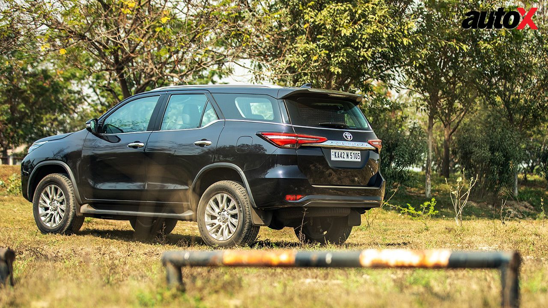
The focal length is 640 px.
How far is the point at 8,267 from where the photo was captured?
14.3 feet

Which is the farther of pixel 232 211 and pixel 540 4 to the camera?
pixel 540 4

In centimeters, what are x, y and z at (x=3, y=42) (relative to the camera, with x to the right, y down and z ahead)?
(-691, -286, 1628)

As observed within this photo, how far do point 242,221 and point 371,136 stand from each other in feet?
6.21

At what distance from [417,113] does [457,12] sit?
2403 cm

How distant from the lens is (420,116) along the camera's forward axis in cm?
4475

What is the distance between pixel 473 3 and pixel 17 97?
31.4 m

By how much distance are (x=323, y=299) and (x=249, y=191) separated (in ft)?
11.1

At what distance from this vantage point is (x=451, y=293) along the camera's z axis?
3.84m

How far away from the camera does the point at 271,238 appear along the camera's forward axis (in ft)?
32.5

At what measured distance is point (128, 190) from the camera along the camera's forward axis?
830 centimetres

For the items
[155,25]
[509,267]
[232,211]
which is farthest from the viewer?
[155,25]

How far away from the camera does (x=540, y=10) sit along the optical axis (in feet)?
83.1

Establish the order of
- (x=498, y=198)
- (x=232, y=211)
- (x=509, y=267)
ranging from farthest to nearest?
(x=498, y=198) > (x=232, y=211) > (x=509, y=267)

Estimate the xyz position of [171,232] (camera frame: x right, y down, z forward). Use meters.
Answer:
(-1.70, 1.30, 10.64)

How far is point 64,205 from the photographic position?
9.12 meters

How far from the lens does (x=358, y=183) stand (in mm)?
7477

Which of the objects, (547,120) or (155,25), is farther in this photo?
(547,120)

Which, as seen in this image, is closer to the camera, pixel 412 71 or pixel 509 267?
pixel 509 267

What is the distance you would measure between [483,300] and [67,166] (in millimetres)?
6835

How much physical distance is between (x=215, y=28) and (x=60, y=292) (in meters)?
14.3

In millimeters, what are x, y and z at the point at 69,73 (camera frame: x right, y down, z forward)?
(-12261, -4814, 38219)

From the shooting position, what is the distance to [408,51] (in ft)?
64.5
